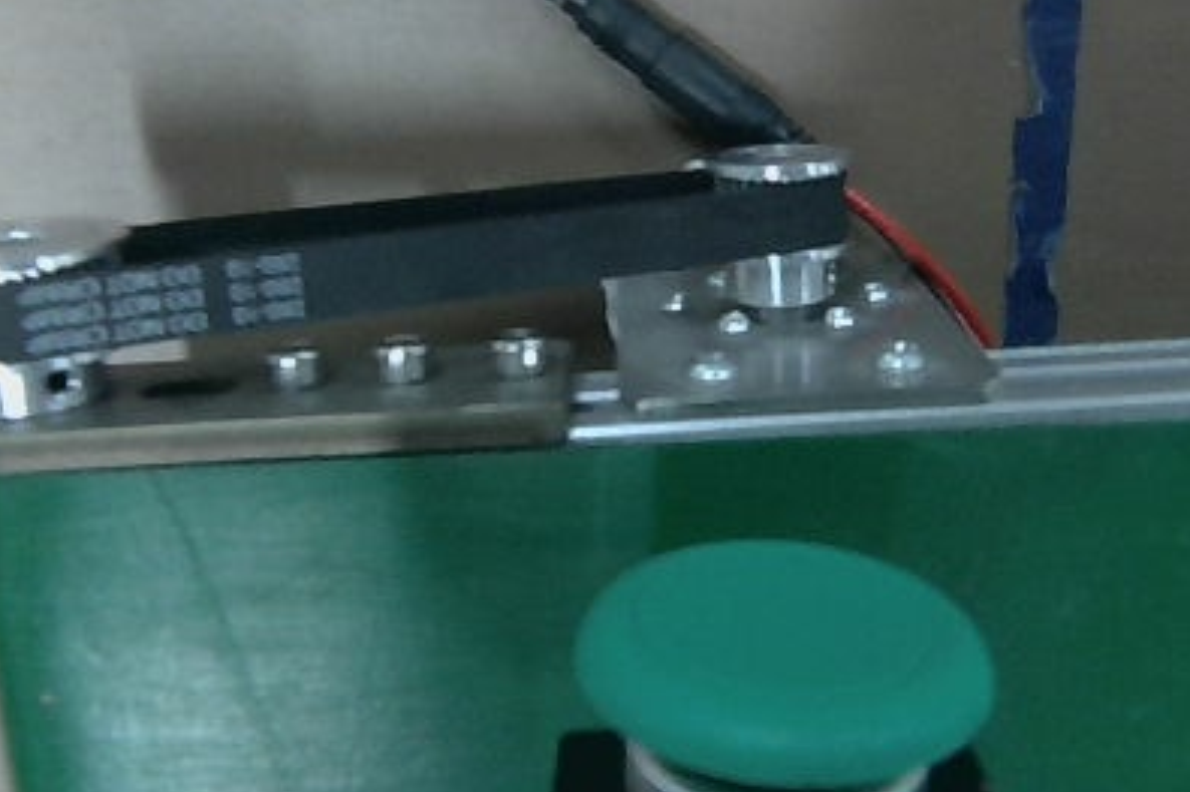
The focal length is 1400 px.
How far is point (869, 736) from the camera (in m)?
0.13
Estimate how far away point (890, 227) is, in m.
0.24
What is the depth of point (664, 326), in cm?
19.6
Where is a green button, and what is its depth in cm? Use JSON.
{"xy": [766, 664], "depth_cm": 13.6}
